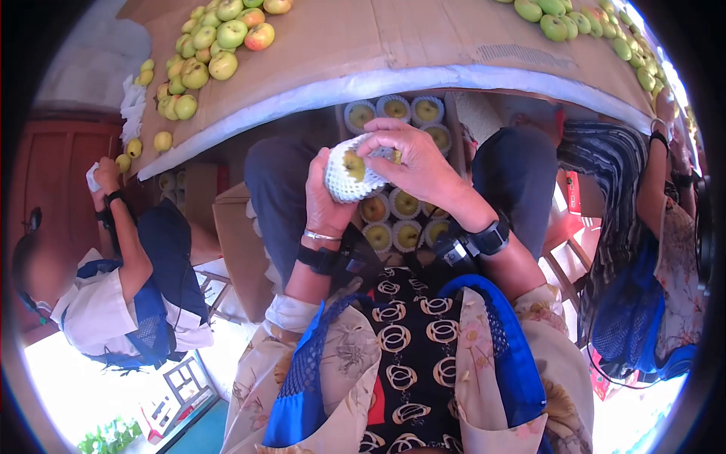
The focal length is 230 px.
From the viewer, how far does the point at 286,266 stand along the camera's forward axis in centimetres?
34.7

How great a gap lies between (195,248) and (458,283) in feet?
2.343

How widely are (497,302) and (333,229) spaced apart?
0.215 metres

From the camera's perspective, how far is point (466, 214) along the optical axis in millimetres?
228

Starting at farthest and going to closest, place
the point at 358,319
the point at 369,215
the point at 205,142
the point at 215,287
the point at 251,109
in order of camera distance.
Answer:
the point at 215,287
the point at 369,215
the point at 205,142
the point at 251,109
the point at 358,319

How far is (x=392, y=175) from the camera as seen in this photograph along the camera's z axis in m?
0.243

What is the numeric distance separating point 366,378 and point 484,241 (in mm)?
189

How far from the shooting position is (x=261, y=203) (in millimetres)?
317

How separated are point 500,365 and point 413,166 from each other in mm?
209

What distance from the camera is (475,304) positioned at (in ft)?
0.746

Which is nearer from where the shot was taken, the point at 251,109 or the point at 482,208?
the point at 482,208

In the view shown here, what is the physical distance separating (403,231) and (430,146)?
357 mm

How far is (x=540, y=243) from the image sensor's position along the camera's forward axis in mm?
262

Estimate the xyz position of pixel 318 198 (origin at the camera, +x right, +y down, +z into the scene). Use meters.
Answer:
(-0.053, -0.046, 0.284)

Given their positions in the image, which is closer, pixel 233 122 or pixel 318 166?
pixel 318 166

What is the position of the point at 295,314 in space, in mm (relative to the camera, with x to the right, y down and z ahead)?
(-88, 106, 292)

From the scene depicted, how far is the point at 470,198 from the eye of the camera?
0.738 feet

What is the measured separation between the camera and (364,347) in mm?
222

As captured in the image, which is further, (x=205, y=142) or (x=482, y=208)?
(x=205, y=142)

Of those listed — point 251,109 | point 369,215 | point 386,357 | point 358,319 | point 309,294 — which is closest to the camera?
point 386,357

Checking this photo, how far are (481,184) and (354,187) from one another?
0.197 meters

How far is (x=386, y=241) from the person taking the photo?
593 millimetres

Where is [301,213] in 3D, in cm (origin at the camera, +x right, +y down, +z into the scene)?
(-8.6, -3.1, 32.8)
